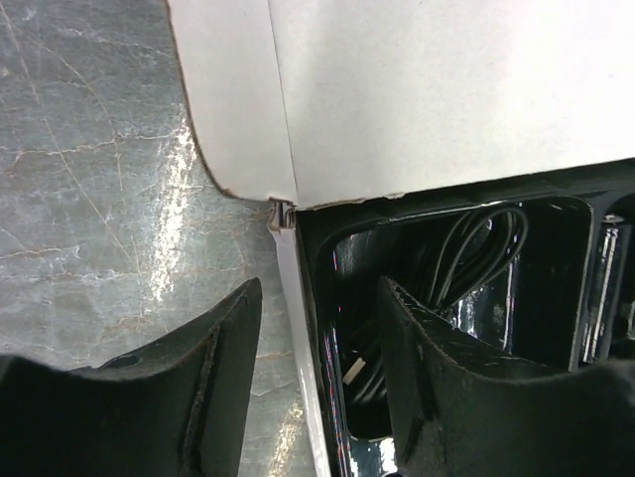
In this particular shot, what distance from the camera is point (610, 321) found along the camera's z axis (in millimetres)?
164

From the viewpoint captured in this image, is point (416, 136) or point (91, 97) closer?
point (416, 136)

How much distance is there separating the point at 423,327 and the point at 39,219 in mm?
167

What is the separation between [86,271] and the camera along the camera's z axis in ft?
0.583

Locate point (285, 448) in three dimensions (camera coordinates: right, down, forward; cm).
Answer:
(-2.2, 12.4, 22.9)

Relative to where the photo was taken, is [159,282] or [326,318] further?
[159,282]

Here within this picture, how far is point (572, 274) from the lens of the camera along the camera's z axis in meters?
0.156

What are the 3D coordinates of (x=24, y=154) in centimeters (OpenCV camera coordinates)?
(-12.3, -3.5, 15.8)

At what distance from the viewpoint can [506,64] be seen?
0.366 ft

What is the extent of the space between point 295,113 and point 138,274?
0.120 m

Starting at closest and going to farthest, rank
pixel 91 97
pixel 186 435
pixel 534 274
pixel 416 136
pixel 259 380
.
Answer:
pixel 186 435 < pixel 416 136 < pixel 91 97 < pixel 534 274 < pixel 259 380

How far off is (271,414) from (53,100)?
0.607 feet

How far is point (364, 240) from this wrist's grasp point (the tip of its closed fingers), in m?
0.041

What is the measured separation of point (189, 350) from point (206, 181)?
104 millimetres

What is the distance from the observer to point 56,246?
17.2 cm

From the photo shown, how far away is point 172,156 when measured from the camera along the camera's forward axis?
0.166 meters

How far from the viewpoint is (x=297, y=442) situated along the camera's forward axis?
0.749 feet

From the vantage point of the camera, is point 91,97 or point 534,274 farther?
point 534,274

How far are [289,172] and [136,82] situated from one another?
0.088m

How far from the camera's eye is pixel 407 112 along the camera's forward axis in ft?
0.364

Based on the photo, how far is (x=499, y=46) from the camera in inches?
4.33

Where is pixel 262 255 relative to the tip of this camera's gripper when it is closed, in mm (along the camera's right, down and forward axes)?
(-27, -11, 37)

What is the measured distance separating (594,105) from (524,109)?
0.078 ft

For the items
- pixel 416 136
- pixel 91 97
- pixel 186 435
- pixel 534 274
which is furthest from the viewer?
pixel 534 274

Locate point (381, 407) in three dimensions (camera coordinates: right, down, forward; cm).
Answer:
(2.6, 7.3, 17.0)

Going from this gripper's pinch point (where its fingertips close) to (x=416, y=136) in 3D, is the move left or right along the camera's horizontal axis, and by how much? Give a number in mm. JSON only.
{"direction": "right", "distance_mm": 29}

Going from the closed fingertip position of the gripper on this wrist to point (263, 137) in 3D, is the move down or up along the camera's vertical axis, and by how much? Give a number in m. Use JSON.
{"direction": "up", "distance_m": 0.048}
